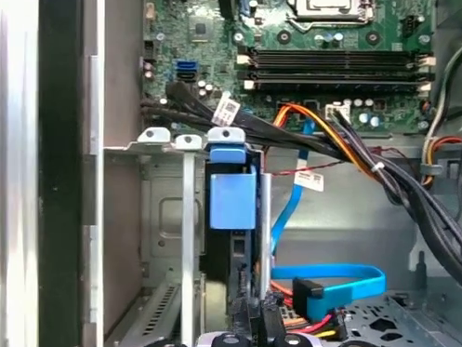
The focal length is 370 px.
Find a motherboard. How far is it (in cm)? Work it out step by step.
Pixel: (322, 26)
Endpoints: (144, 39), (431, 39)
Apparent size = 431 - 144 = 287 px
Real size ≈ 24.2 cm
Distance = focal length · real size / apparent size = 370 · 24.2 / 287 = 31.2 cm
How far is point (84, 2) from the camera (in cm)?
16.0
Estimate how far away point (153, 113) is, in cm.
27.6
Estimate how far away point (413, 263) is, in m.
0.270
